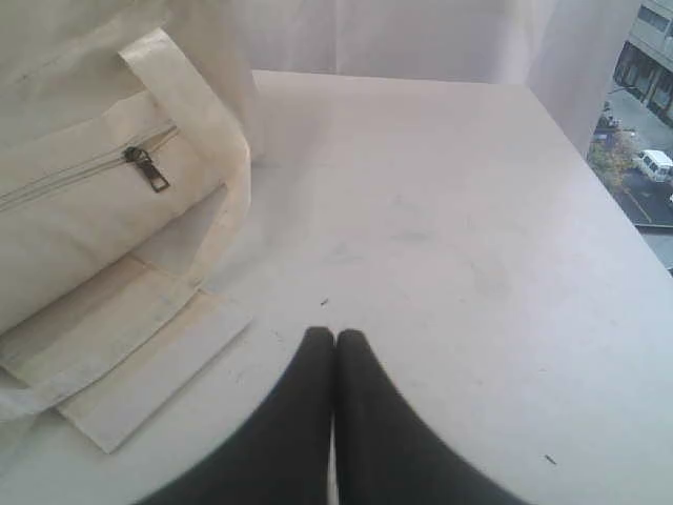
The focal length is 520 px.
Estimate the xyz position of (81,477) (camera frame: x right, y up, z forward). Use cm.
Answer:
(-12.1, -11.7, 24.9)

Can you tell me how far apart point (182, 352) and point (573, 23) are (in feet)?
2.18

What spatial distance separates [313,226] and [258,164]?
4.31 inches

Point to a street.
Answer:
(636,201)

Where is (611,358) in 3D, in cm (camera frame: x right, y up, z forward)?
(17.2, -8.0, 32.6)

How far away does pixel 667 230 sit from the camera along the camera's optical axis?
1567mm

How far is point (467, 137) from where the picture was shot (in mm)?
559

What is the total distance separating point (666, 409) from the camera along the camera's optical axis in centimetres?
29.8

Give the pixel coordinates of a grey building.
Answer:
[654, 47]

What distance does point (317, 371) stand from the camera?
0.09 metres

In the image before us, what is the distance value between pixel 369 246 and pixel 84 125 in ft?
0.69

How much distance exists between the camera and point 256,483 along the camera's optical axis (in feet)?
0.20

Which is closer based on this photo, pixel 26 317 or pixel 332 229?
pixel 26 317

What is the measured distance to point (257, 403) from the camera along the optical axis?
285mm

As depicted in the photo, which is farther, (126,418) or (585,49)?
(585,49)

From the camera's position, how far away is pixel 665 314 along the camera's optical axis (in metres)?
0.36

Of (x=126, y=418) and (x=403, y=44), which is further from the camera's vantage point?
(x=403, y=44)

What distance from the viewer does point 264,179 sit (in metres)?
0.47

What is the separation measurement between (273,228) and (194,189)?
0.222 feet
